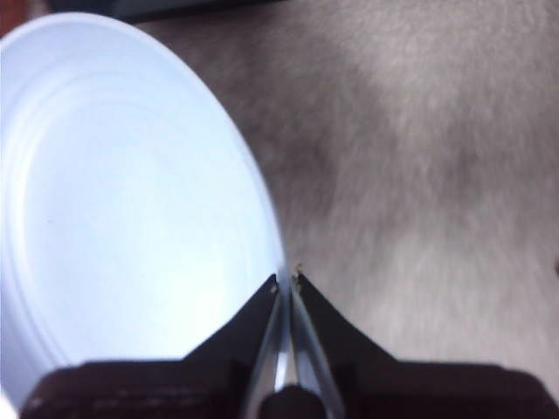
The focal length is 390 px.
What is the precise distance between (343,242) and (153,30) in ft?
0.56

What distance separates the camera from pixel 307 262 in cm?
20.2

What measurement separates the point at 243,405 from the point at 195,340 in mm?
107

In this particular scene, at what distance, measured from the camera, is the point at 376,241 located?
0.19 metres

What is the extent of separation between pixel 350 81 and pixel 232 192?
0.08 meters

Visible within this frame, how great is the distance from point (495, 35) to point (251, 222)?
0.12m

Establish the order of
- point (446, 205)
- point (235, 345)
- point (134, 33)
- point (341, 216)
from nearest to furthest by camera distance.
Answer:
point (235, 345) < point (134, 33) < point (446, 205) < point (341, 216)

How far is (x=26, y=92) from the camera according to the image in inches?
6.84

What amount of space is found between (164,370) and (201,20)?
0.21 metres

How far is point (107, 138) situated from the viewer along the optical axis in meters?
0.17

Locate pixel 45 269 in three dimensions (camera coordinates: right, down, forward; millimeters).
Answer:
(-121, 31, 199)

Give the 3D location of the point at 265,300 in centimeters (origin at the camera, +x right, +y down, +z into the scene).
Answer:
(-0.6, 2.5, 10.8)

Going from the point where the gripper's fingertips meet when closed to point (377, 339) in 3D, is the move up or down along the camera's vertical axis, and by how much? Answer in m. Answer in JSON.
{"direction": "down", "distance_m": 0.033}

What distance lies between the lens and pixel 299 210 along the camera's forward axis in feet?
0.67

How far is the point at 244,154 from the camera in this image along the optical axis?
6.16 inches

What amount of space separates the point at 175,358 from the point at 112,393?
0.435ft

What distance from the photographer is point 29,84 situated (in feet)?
0.56

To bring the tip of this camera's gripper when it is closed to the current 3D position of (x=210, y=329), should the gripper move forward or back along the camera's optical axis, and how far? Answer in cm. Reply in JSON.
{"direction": "forward", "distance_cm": 4.4}

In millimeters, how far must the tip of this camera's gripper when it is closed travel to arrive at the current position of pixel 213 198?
60

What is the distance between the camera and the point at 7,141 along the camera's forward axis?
0.611 feet

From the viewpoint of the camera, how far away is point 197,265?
0.555ft

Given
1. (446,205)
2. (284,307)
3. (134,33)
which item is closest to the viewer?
(284,307)

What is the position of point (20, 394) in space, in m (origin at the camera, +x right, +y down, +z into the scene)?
(-0.126, 0.089, 0.185)

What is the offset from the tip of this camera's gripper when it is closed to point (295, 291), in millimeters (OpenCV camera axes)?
(2, -5, -8)

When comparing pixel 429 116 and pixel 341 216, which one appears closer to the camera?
pixel 429 116

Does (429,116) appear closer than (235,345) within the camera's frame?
No
